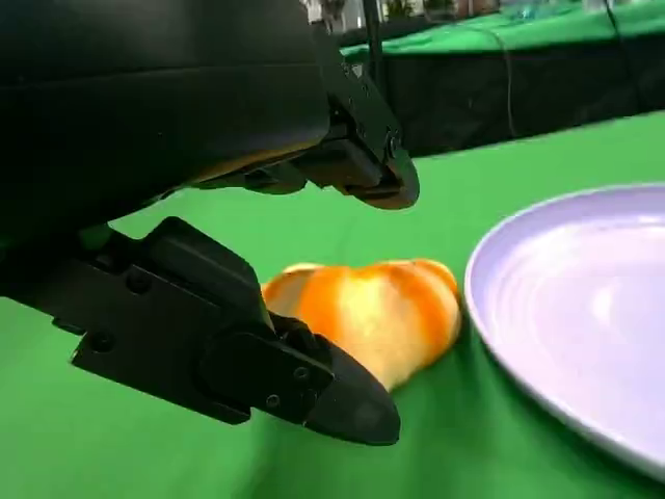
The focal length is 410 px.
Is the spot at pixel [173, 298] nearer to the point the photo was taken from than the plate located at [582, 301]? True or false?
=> true
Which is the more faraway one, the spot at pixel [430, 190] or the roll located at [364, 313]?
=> spot at pixel [430, 190]
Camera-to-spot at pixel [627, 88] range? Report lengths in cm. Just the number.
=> 70.2
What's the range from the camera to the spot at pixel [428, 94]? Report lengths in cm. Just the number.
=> 75.6
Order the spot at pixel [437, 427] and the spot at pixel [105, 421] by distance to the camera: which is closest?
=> spot at pixel [437, 427]
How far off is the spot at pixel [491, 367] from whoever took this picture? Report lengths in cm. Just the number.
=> 17.5
